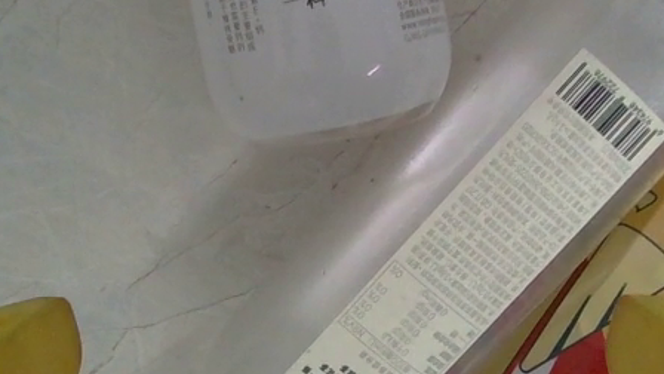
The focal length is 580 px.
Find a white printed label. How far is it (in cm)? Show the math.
Location: (589, 132)
Opposite edges: (423, 224), (509, 304)
Size in pixels = √((509 - 423)² + (304 - 224)²) = 117 px
Real size ≈ 3.2 cm
Distance = focal length × real size / size in pixels = 580 × 3.2 / 117 = 15.9 cm
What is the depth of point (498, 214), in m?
0.148
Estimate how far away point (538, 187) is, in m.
0.147
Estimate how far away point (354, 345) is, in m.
0.152
